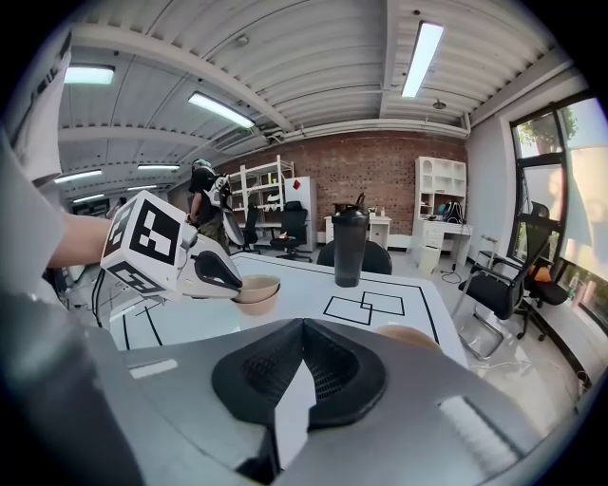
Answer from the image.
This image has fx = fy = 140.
Query: How much is the distance from the spot at pixel (298, 119) to the spot at pixel (298, 377)? Give it in centimeters. Don't use digits.
Result: three hundred seventy-six centimetres
Query: Depth reading at the spot at pixel (298, 377)? Give it in centimeters. Don't use digits.
Result: sixteen centimetres
Query: Could you check which is nearer to the camera, the black shaker bottle at (348, 246) or the spot at pixel (298, 119)?
Result: the black shaker bottle at (348, 246)
Query: Depth check: which is nearer the camera, the spot at pixel (246, 233) or the spot at pixel (237, 153)?
Result: the spot at pixel (246, 233)
